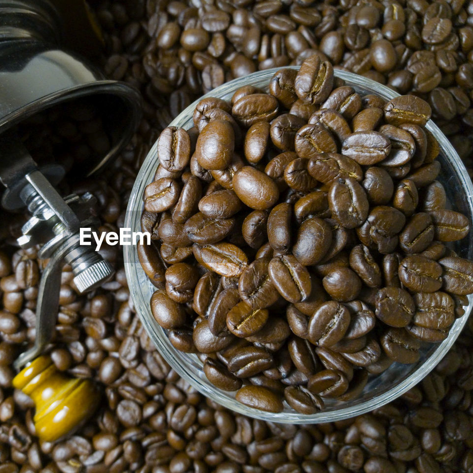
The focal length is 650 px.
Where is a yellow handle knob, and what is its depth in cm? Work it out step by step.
Pixel: (56, 398)
Opposite edges: (25, 367), (81, 423)
Size in pixels = √((81 − 25)² + (423 − 367)²) = 79 px
Physical size ≈ 2.2 cm
Distance = focal length × physical size ÷ size in pixels = 650 × 2.2 ÷ 79 = 18.1 cm
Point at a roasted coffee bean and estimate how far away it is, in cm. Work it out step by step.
Pixel: (221, 258)
Opposite edges: (193, 250), (246, 265)
Size in pixels = √((246 − 193)² + (265 − 250)²) = 55 px
Physical size ≈ 1.2 cm
Distance = focal length × physical size ÷ size in pixels = 650 × 1.2 ÷ 55 = 14.2 cm
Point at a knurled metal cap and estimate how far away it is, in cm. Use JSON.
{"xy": [93, 276], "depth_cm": 15.7}
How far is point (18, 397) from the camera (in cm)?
18.5
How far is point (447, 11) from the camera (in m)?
0.182
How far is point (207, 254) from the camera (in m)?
0.138
